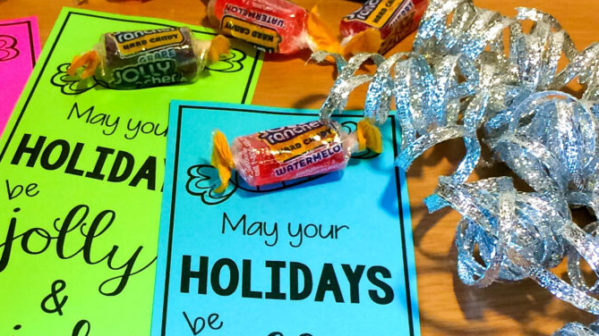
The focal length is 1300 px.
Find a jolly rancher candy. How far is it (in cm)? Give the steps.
Location: (291, 152)
Edge pixels: (212, 163), (380, 137)
Apparent span = sqrt((380 - 212)^2 + (163 - 137)^2) = 170 px
True span ≈ 5.0 cm
Depth = focal length * true span / apparent span = 1300 * 5.0 / 170 = 38.2 cm
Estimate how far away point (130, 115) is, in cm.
40.4
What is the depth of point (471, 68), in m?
0.394
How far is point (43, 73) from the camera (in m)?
0.414
